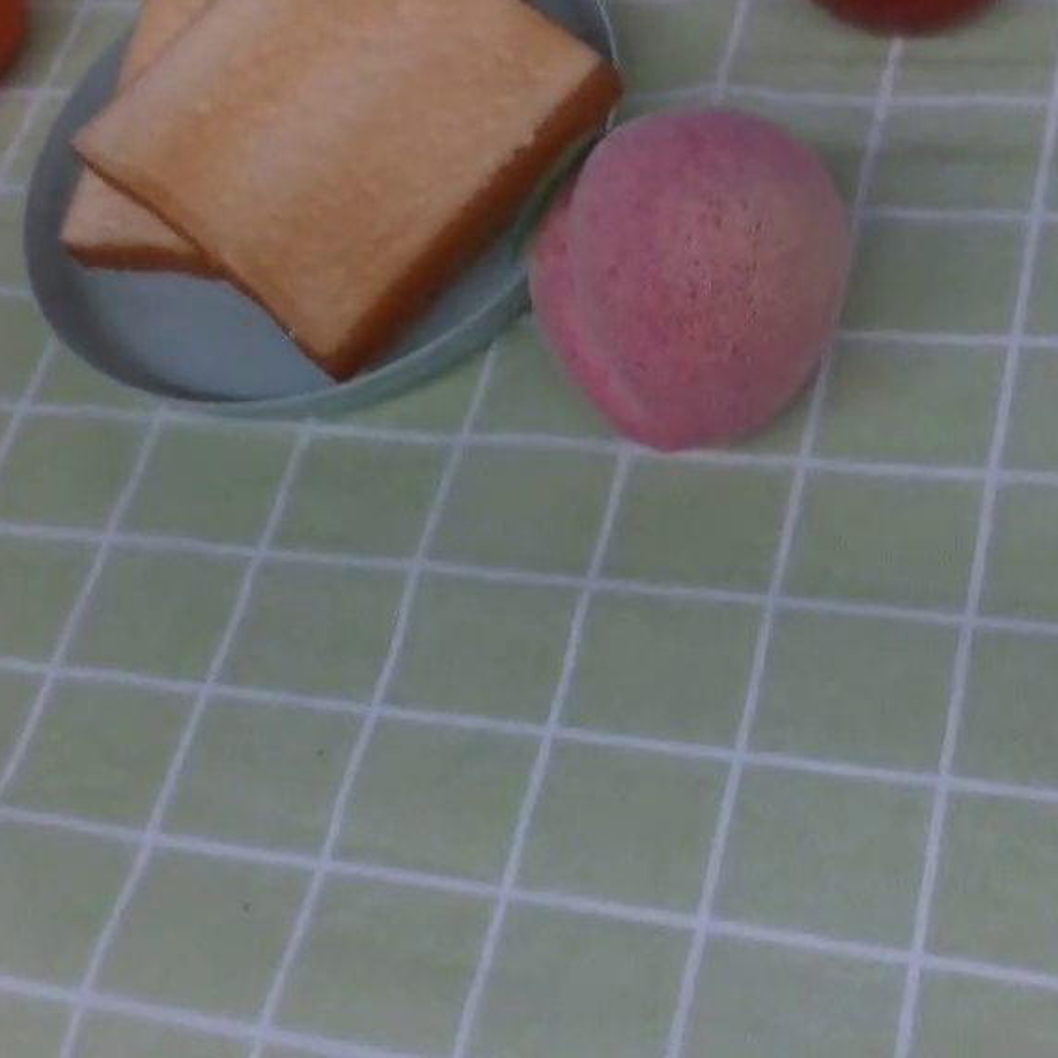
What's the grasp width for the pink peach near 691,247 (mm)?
78 millimetres.
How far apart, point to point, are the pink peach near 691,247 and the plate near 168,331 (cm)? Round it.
19 centimetres.
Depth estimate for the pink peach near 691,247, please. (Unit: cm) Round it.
38 centimetres.
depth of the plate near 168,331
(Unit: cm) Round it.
50 centimetres.
